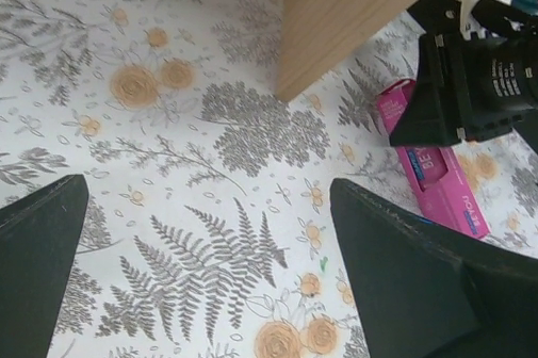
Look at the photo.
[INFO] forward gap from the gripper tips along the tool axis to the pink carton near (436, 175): 15 centimeters
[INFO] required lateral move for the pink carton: Right
